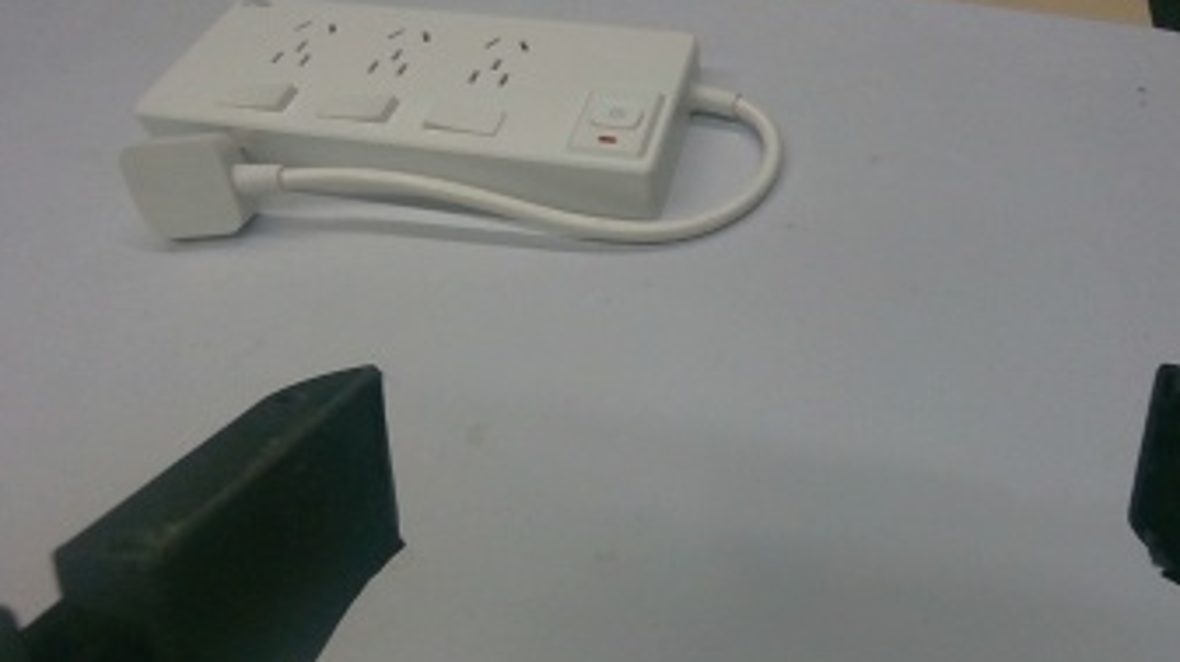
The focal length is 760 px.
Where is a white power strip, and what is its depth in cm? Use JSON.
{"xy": [505, 117], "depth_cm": 28.9}
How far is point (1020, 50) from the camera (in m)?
0.346
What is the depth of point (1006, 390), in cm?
24.2
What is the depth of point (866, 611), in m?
0.203
